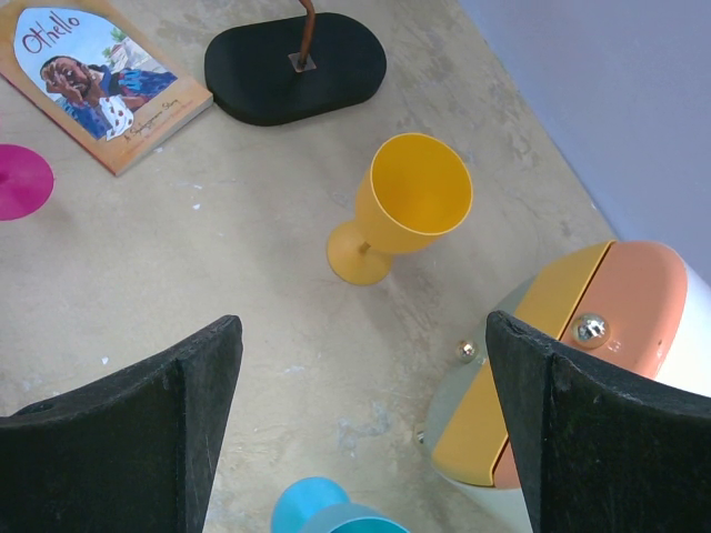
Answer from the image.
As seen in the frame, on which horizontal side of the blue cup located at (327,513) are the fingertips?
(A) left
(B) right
(B)
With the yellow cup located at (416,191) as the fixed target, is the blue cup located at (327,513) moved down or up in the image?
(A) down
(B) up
(B)
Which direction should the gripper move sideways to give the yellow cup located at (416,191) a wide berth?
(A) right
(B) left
(B)
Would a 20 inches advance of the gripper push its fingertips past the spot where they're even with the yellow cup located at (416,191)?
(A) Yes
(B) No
(A)
